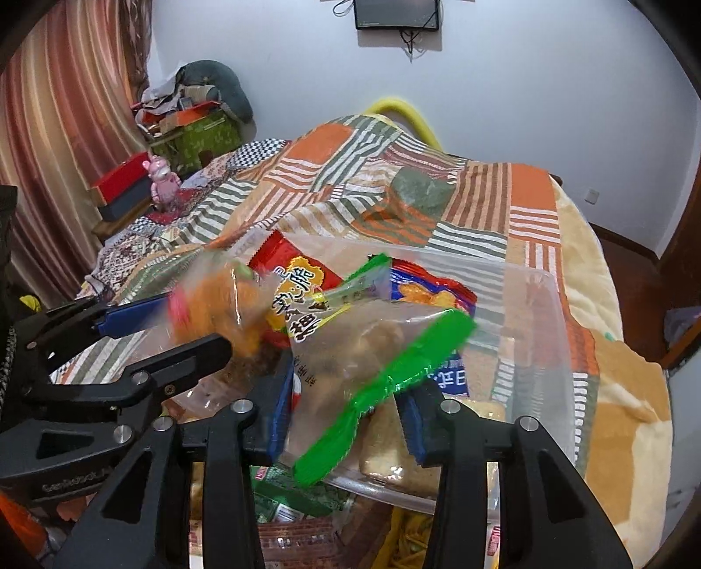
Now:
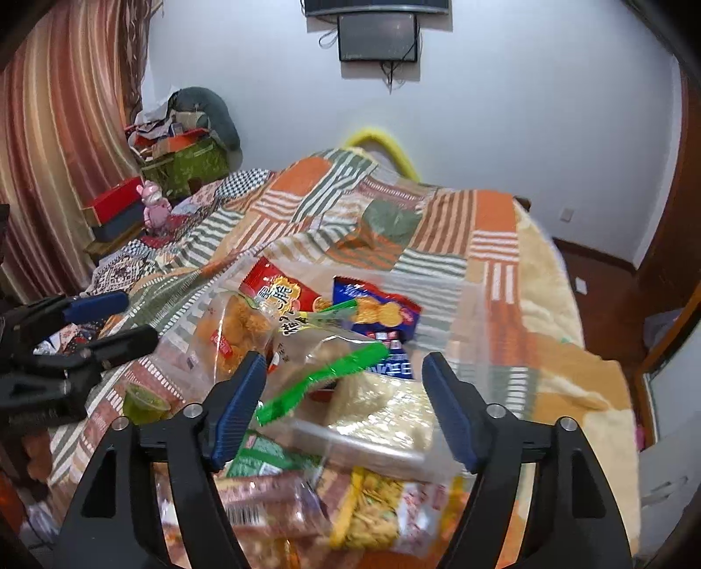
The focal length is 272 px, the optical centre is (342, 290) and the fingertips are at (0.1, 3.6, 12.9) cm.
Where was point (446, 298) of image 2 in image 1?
[492, 282]
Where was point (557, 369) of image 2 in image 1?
[611, 374]
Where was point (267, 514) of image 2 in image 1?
out of view
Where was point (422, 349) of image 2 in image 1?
[473, 347]
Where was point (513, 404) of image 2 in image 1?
[575, 419]
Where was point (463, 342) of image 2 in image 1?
[517, 340]
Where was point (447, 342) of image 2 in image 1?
[500, 339]
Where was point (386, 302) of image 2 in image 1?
[439, 291]
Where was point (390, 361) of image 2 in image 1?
[443, 370]
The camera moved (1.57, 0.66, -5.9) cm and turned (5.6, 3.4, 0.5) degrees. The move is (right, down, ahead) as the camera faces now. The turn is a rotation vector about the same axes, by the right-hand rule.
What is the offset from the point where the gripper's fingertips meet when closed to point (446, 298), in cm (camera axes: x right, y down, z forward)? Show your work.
Match in image 1: (492, 282)
Lens distortion: too large to triangulate
Depth by eye ≈ 34.8 cm
Right of the camera ≈ 14.0 cm
Down from the camera ≈ 1.0 cm
From the fingertips = (right, down, depth) − fingertips = (14.0, 1.0, 34.8) − (0.1, 3.6, 12.9) = (13.9, -2.6, 21.9) cm
Between the fingers? no
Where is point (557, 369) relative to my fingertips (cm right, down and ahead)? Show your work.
Match in image 1: (611, 374)
Lens distortion: too large to triangulate
Depth by eye ≈ 20.3 cm
Right of the camera ≈ 21.8 cm
Down from the camera ≈ 8.0 cm
From the fingertips = (right, down, depth) − fingertips = (21.8, 8.0, 20.3) − (0.1, 3.6, 12.9) = (21.7, 4.4, 7.4) cm
Between the fingers? no
